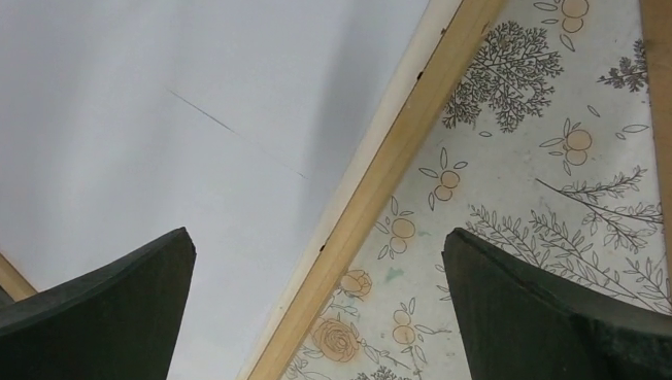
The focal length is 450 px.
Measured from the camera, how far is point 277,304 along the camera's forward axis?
0.28 metres

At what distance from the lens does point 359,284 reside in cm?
26.0

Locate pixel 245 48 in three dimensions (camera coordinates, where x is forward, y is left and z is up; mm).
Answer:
(269, 55, 86)

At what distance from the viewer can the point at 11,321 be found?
0.235 ft

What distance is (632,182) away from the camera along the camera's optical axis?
202 mm

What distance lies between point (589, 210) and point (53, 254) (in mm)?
388

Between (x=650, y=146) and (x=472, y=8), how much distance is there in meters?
0.10

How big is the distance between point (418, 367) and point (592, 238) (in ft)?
0.37

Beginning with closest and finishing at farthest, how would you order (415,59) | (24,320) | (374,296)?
(24,320) < (415,59) < (374,296)

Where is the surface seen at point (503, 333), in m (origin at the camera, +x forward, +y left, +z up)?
(0.102, -0.038, -0.032)

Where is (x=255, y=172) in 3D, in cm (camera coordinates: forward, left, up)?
(27.6, 5.1, 1.1)

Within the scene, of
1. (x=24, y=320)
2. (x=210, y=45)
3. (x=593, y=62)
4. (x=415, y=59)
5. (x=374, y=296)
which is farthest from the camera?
(x=210, y=45)

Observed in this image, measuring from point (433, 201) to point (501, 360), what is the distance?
13.9cm

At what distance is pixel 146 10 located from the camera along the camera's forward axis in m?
0.29

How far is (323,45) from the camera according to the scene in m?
0.25

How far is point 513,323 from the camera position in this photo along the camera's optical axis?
0.10 meters

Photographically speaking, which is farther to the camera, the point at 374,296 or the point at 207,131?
the point at 207,131

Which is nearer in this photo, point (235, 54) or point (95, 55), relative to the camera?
point (235, 54)

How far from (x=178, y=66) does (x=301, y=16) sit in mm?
94

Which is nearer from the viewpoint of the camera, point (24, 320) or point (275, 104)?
point (24, 320)

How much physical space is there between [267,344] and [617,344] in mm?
250

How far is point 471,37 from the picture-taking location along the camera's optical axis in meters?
0.21

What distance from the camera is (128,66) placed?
0.31m
